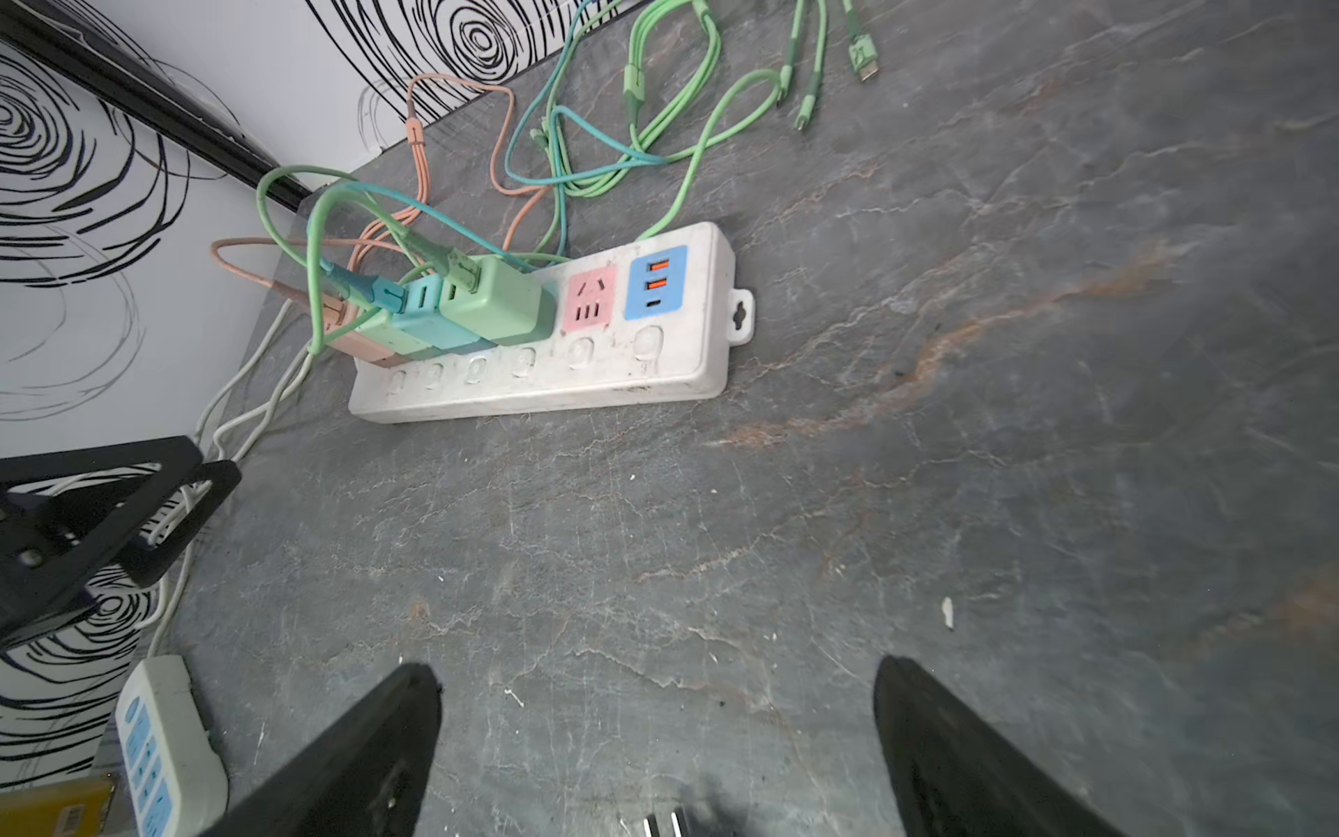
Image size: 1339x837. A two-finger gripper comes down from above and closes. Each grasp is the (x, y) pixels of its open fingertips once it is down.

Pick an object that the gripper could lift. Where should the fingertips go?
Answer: [[569, 164], [653, 179]]

